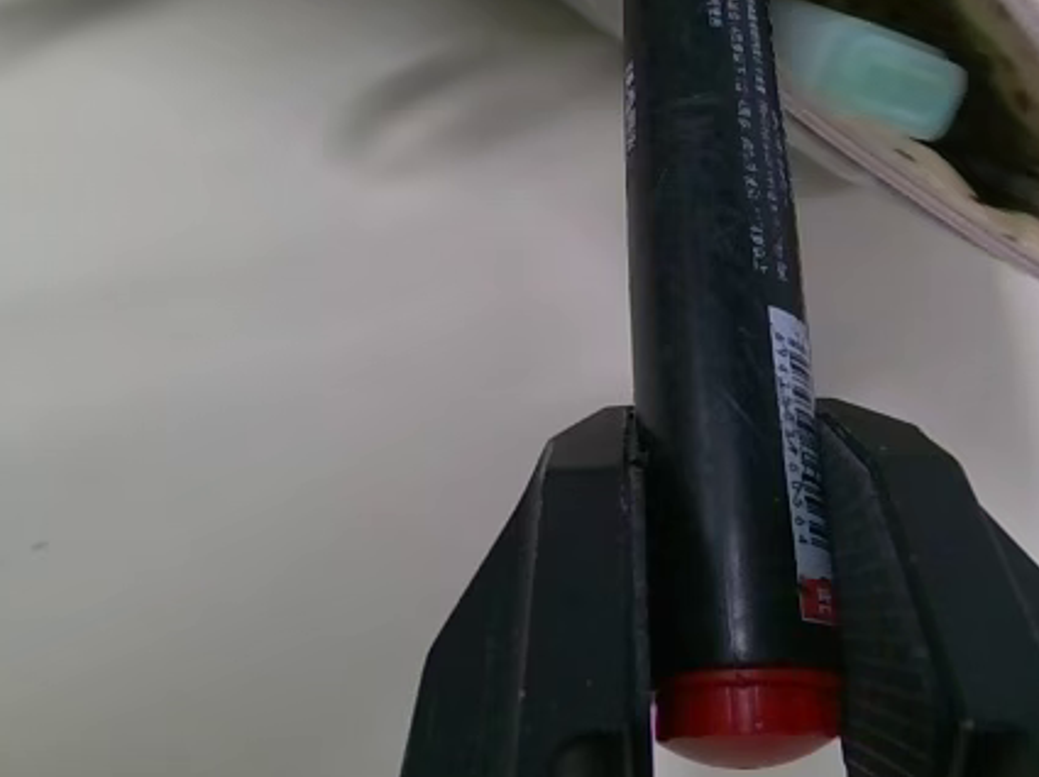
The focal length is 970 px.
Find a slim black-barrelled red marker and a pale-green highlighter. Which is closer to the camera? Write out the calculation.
Slim black-barrelled red marker: at (710, 265), depth ≈ 9.6 cm
Pale-green highlighter: at (861, 69), depth ≈ 15.7 cm
Comparison: 9.6 < 15.7
Closer: slim black-barrelled red marker
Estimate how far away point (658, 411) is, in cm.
9.2
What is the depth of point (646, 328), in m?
0.097
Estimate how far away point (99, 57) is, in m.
0.179
